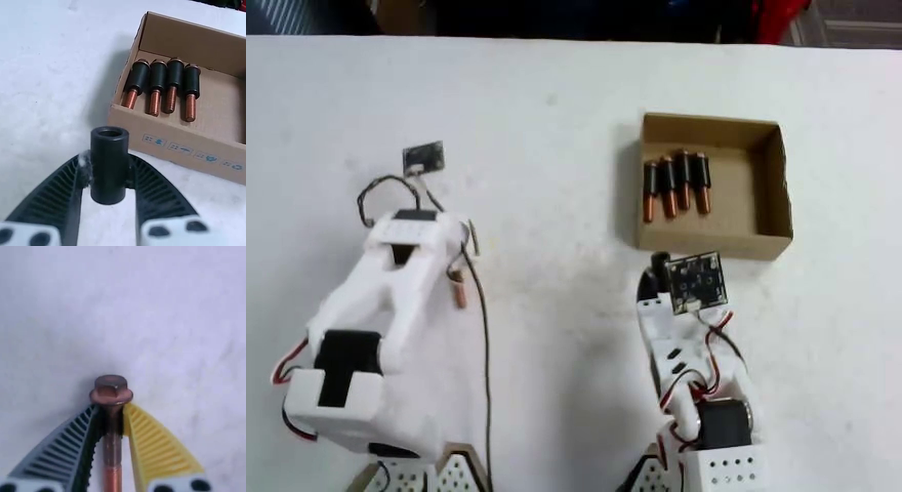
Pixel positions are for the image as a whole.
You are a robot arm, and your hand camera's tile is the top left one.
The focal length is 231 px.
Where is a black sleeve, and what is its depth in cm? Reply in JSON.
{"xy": [109, 164], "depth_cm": 11.6}
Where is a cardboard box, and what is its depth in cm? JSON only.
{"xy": [238, 161], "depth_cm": 17.4}
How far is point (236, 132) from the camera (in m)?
0.224
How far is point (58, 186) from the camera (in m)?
0.102
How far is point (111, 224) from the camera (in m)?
0.173
